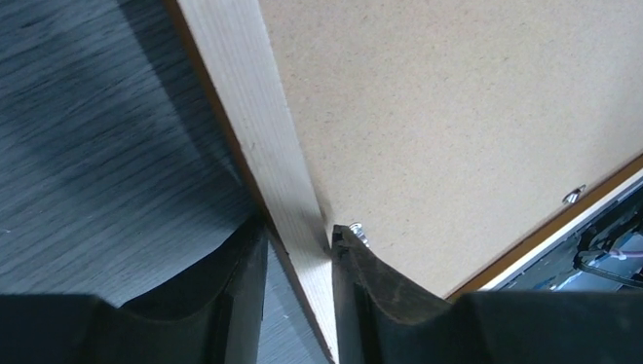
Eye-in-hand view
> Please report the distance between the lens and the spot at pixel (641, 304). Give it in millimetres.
About 36mm from the camera.
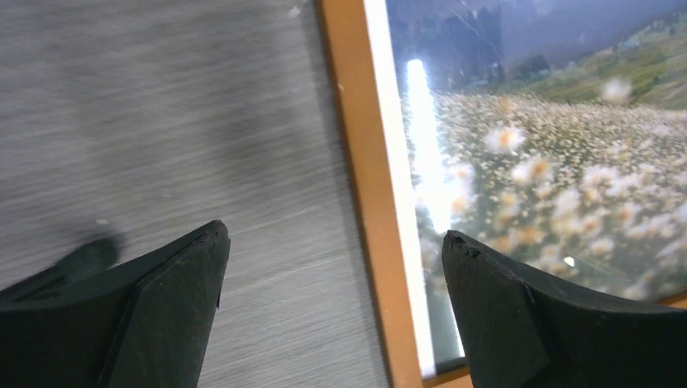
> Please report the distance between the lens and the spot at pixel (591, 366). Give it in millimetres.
About 62mm from the camera.
